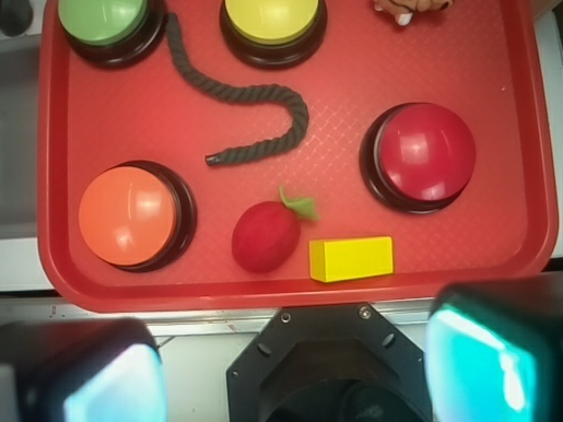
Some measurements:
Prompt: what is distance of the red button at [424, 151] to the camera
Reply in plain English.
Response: The estimated depth of the red button at [424, 151] from the camera is 25.5 cm.

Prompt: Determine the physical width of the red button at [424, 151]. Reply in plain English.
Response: The red button at [424, 151] is roughly 7.6 cm across.

